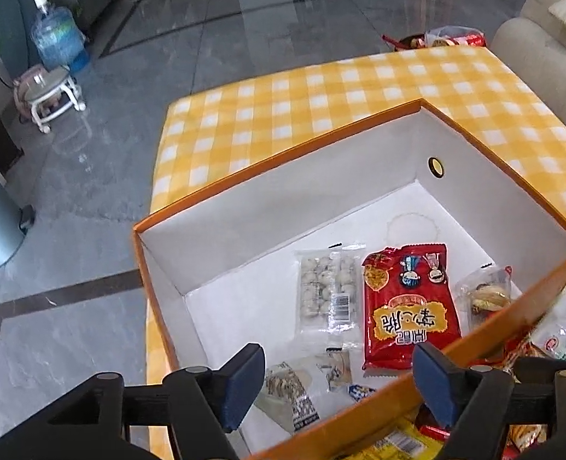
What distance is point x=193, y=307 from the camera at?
The camera is 39.5 centimetres from point x=193, y=307.
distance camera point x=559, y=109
Its depth is about 62.9 centimetres.
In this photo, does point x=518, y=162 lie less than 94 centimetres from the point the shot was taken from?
Yes.
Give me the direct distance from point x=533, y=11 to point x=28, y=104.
Roughly 191.2 centimetres.
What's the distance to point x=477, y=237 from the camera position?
Estimated at 37.3 centimetres.
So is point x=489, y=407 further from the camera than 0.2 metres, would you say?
No.
